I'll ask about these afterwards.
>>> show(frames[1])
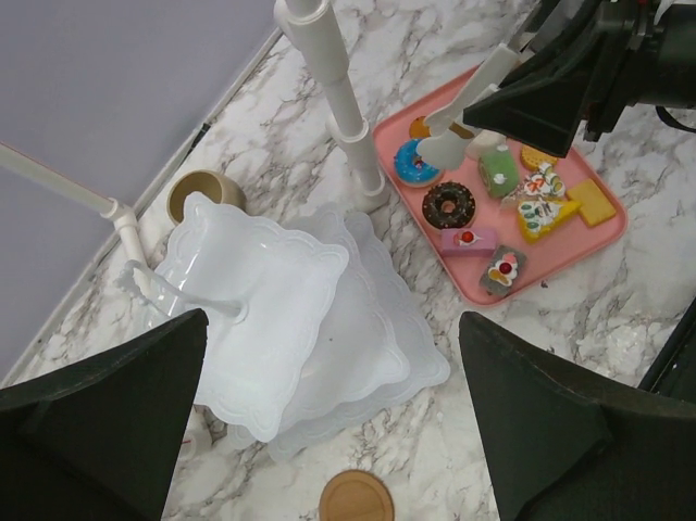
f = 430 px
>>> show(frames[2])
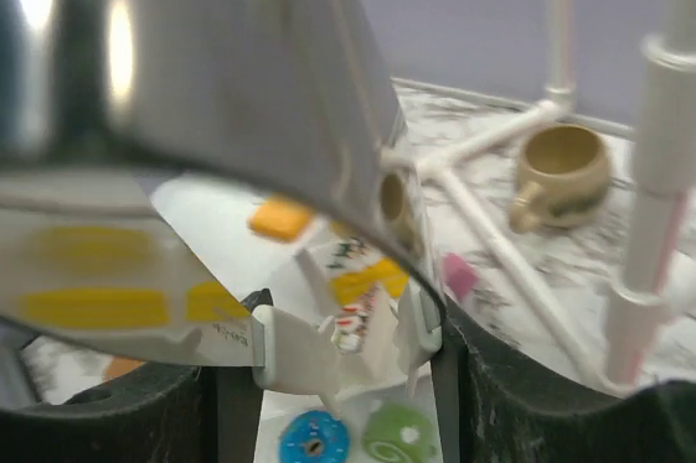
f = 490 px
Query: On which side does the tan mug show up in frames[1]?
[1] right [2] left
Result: 2
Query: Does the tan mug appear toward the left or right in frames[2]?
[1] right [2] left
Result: 1
